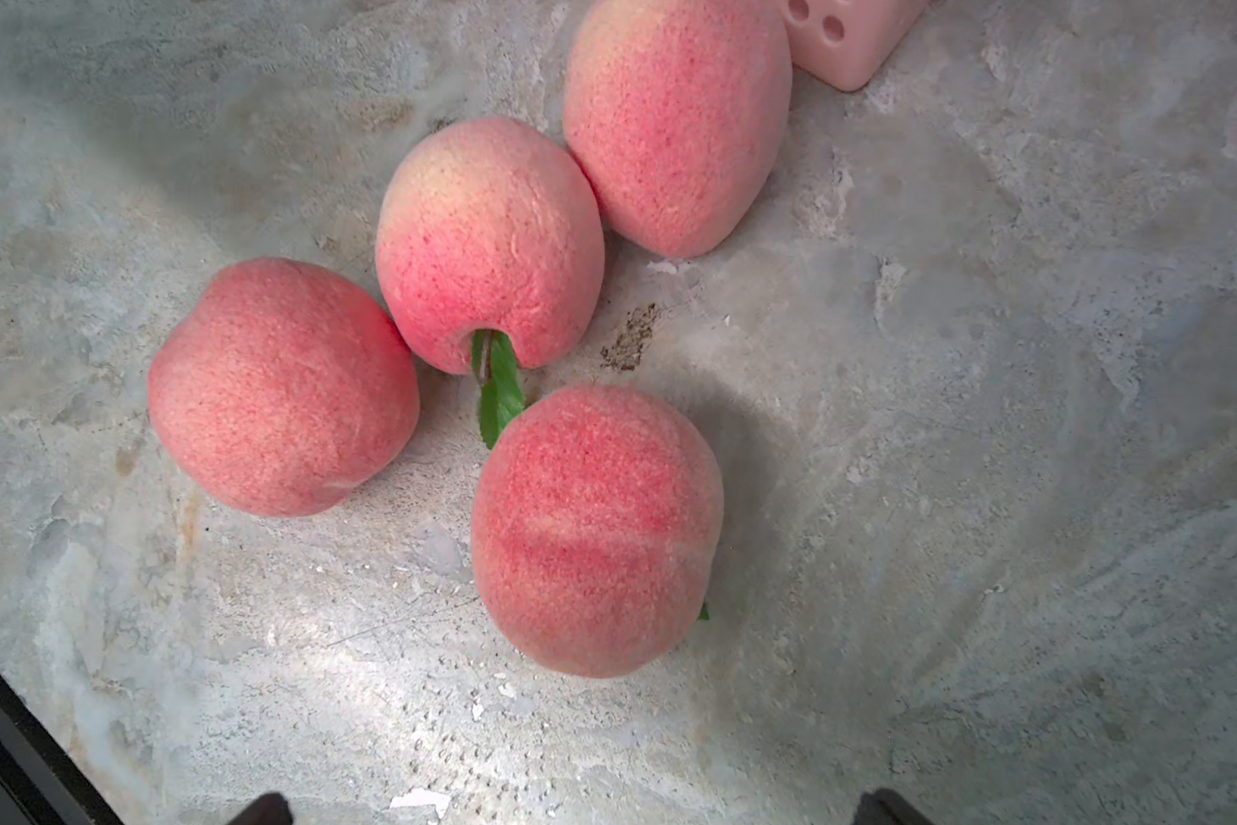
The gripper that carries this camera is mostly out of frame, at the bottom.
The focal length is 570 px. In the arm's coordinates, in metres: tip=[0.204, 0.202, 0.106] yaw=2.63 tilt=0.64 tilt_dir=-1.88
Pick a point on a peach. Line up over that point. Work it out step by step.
Peach: at (281, 378)
Spot straight below the gripper: (607, 707)
Offset right in the image ~ -0.086 m
Offset up in the image ~ 0.090 m
Image right, in the arm's axes = (cos(yaw), sin(yaw)) = (cos(2.63), sin(2.63)) = (-0.872, 0.490)
Image up, in the arm's axes = (-sin(yaw), cos(yaw)) = (-0.490, -0.872)
Move = offset right * image right + offset up * image up = -0.086 * (-0.872, 0.490) + 0.090 * (-0.490, -0.872) = (0.031, -0.121) m
Target = tip + move = (0.204, 0.202) + (0.031, -0.121) = (0.235, 0.081) m
Length of the move = sqrt(0.031**2 + (-0.121)**2) = 0.125 m
Lined up already (within 0.02 m)? 0.125 >= 0.02, so no
